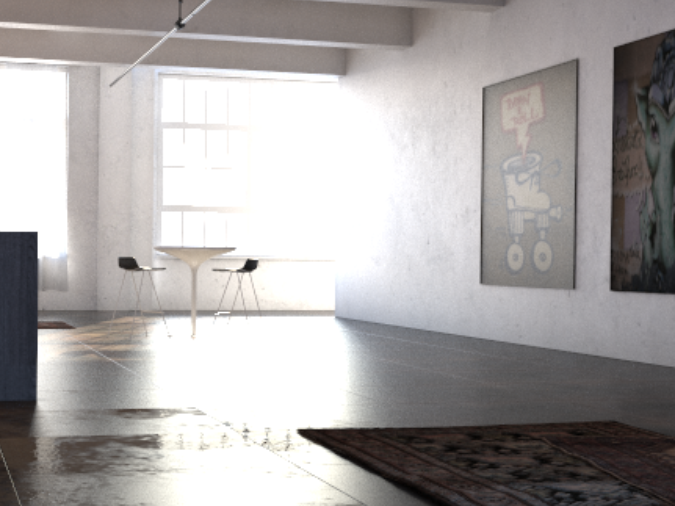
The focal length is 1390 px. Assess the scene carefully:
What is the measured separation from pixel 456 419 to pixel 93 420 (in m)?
1.86

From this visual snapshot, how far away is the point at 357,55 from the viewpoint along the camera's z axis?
63.5 ft

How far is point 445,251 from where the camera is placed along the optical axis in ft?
52.3

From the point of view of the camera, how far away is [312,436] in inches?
250

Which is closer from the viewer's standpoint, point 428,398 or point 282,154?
point 428,398

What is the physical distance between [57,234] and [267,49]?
14.9ft

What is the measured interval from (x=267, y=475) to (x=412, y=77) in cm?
1232

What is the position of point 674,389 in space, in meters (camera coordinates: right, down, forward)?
(2.21, 0.89, 9.04)

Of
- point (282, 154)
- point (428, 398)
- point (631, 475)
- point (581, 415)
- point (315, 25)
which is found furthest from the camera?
point (282, 154)

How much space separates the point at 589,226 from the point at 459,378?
10.8ft

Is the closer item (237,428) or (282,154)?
(237,428)

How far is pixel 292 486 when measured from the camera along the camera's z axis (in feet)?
16.3

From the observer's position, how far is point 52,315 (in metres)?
19.4

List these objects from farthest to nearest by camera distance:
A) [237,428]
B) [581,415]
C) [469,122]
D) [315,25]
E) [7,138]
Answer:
[7,138], [315,25], [469,122], [581,415], [237,428]

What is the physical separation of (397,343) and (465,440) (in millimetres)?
7537

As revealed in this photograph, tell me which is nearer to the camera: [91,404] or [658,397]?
[91,404]

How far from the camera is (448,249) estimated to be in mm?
15847

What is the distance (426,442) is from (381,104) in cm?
1252

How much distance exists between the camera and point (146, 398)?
806 centimetres

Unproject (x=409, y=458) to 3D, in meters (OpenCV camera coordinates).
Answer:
(0.29, 0.83, 5.60)

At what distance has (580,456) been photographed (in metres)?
5.55

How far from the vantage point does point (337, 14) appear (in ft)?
55.4

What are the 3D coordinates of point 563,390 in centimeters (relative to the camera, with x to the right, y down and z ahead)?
(144, 88, 884)
